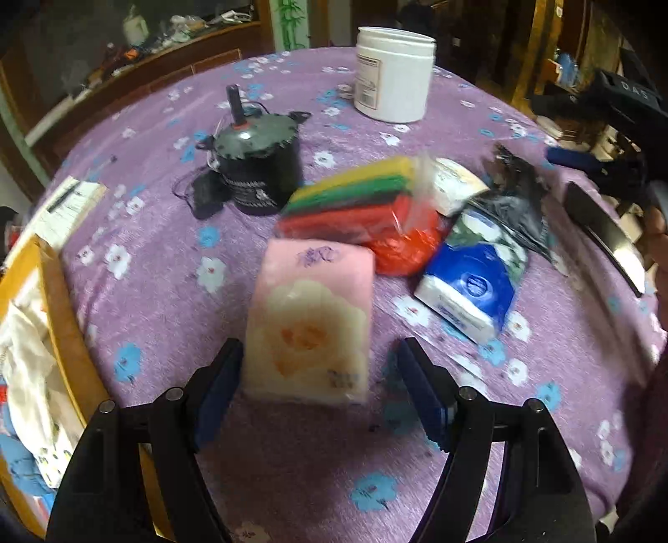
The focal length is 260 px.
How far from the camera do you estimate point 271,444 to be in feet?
0.349

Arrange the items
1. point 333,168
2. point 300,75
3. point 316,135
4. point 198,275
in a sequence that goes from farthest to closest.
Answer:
point 300,75
point 316,135
point 333,168
point 198,275

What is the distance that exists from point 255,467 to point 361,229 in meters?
0.133

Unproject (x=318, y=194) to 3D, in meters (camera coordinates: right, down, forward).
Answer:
(-0.001, -0.045, 0.143)

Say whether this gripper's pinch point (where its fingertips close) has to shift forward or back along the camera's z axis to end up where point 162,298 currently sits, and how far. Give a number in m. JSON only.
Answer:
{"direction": "forward", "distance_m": 0.020}

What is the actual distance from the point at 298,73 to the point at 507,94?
6.129ft

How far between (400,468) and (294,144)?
19.6 cm

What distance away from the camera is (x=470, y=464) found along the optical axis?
1.63 inches

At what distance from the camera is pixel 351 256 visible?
12.1cm

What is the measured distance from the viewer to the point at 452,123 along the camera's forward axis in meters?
0.251

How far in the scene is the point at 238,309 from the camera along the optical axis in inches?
5.65

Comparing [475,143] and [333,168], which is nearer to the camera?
[333,168]

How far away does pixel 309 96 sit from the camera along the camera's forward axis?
293 millimetres

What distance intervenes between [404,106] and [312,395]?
281mm

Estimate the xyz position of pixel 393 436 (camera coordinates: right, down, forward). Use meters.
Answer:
(0.036, 0.081, 0.106)

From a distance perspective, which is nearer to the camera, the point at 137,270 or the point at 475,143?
the point at 137,270

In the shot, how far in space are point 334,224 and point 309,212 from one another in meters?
0.019

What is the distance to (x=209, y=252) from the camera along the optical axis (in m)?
0.166

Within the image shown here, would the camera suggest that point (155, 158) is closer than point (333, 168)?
No

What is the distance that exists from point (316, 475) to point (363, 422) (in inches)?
1.47

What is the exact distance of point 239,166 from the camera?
0.465 ft

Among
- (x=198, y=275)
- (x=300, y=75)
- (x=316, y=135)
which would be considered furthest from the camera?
(x=300, y=75)

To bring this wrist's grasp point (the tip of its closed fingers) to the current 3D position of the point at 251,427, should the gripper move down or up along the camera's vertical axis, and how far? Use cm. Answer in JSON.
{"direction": "down", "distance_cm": 4.3}

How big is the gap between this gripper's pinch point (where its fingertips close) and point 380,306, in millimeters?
39

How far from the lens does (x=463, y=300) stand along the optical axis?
0.383ft

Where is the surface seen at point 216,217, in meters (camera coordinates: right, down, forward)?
(-0.078, -0.042, 0.180)

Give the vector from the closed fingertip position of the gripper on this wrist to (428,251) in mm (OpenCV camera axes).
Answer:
(60, -47, 2)
